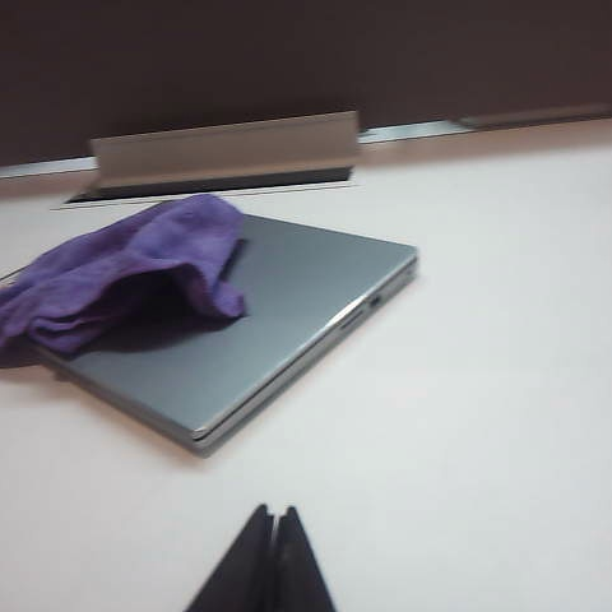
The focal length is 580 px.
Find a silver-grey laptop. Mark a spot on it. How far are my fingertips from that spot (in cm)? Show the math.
Where the fingertips would meet: at (278, 529), depth ≈ 9.6 cm
Silver-grey laptop: at (190, 376), depth ≈ 34.7 cm
Ahead = object depth − fingertip depth = 34.7 − 9.6 = 25.1 cm
Right of the fingertips ≈ -7.6 cm
Down from the fingertips ≈ 0.6 cm
Distance = √(ahead² + right² + down²) = √(25.1² + (-7.6)² + 0.6²) = 26.2 cm
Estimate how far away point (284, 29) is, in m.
0.691
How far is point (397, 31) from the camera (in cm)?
67.2
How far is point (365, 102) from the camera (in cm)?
72.7
